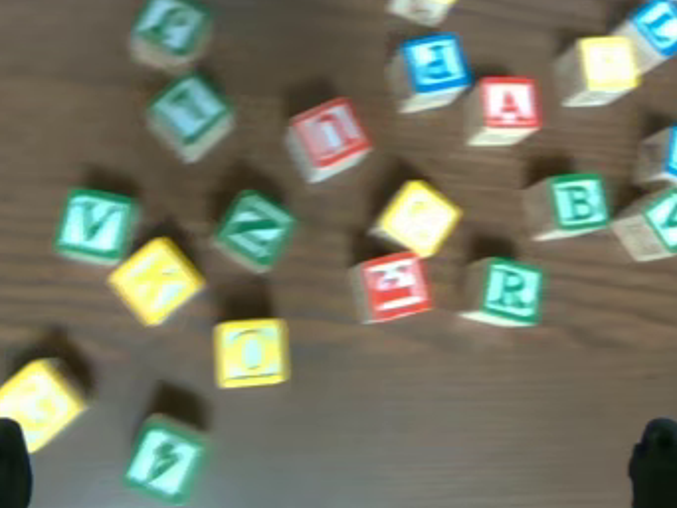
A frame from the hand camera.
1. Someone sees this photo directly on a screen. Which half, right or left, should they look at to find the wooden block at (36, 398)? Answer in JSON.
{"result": "left"}
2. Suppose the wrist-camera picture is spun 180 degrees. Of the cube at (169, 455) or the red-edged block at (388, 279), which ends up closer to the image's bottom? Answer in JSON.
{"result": "the red-edged block"}
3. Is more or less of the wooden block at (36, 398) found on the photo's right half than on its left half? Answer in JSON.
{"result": "less"}
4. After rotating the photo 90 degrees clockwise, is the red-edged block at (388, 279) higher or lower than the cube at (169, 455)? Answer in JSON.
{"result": "lower"}
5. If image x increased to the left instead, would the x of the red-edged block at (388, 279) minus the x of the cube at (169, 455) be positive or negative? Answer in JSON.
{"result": "negative"}
